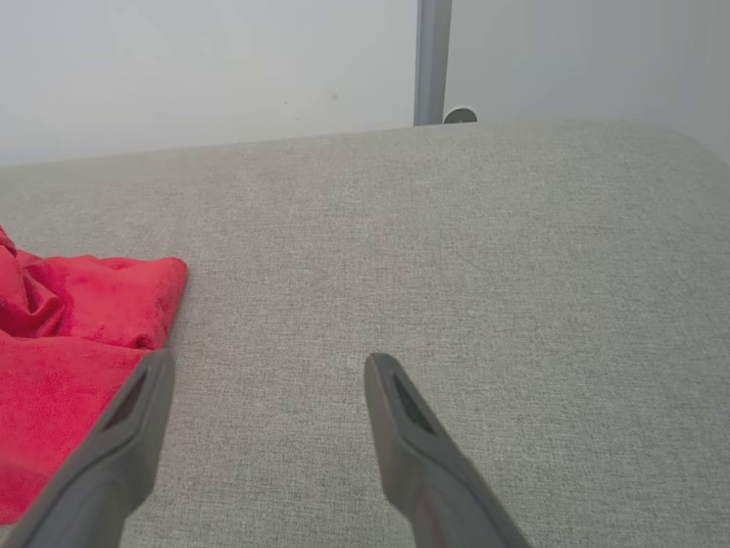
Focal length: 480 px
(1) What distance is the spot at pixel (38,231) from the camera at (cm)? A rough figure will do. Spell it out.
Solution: thirty-five centimetres
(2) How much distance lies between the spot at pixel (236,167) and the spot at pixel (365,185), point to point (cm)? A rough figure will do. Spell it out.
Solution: twelve centimetres
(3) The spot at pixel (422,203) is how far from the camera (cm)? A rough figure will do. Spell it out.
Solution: thirty-six centimetres
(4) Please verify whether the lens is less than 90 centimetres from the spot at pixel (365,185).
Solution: yep
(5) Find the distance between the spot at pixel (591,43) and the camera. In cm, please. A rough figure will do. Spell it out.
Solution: sixty-nine centimetres
